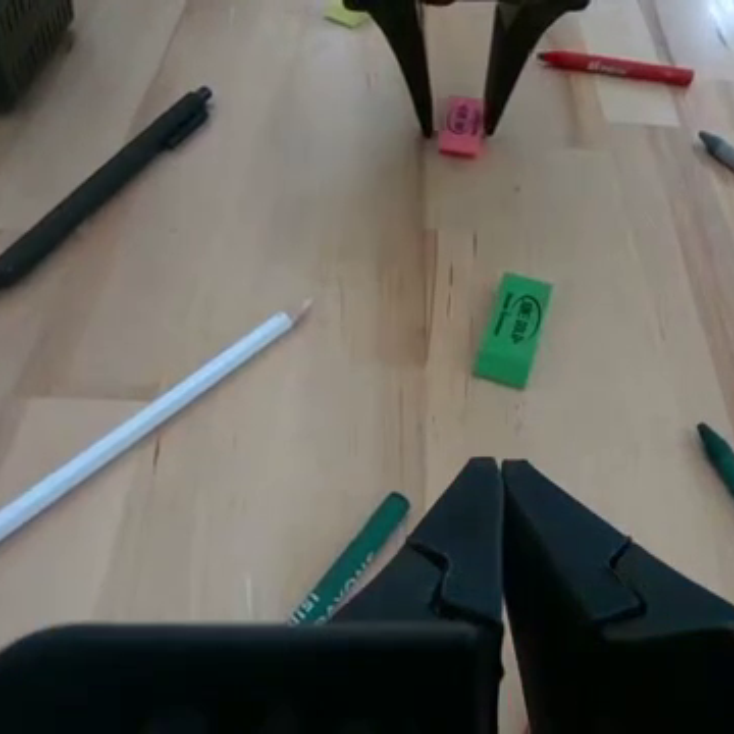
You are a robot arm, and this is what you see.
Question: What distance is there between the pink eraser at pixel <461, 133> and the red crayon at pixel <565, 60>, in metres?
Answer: 0.096 metres

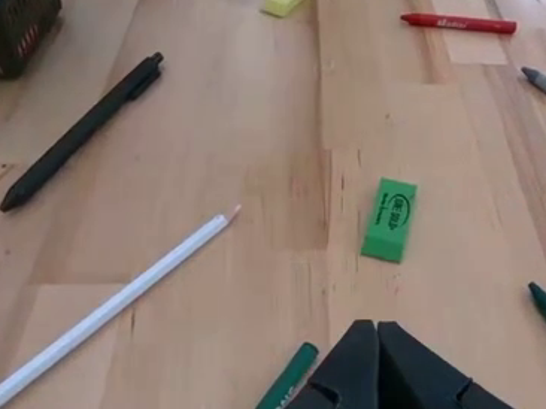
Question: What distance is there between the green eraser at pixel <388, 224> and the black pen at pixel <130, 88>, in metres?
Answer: 0.183 metres

